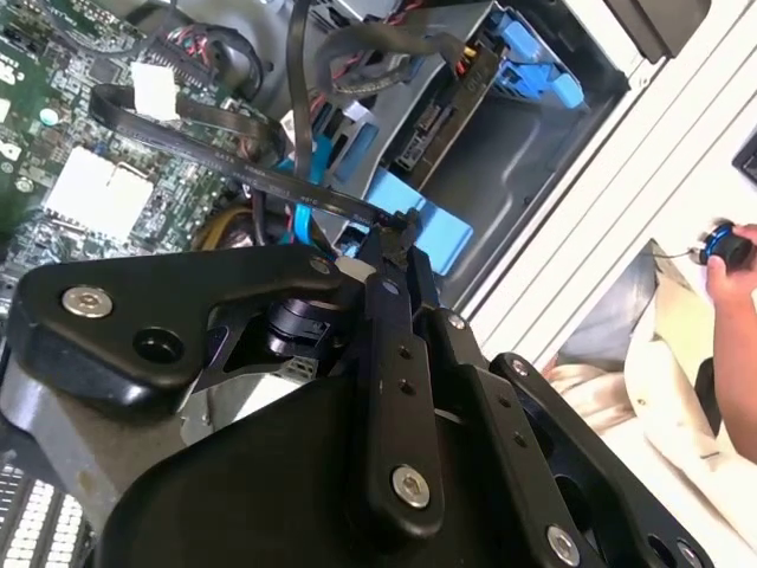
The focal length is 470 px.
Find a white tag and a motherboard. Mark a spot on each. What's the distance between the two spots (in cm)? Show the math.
White tag: at (156, 89), depth: about 15.9 cm
Motherboard: at (88, 192), depth: about 26.5 cm
Difference across the image: about 9.1 cm
Depth difference = 26.5 - 15.9 = 10.6 cm
Straight-line distance = sqrt(difference across the image^2 + depth difference^2) = sqrt(9.1^2 + 10.6^2) = 14.0 cm
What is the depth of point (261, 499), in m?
0.060
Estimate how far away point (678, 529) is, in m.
0.083
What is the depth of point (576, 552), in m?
0.064
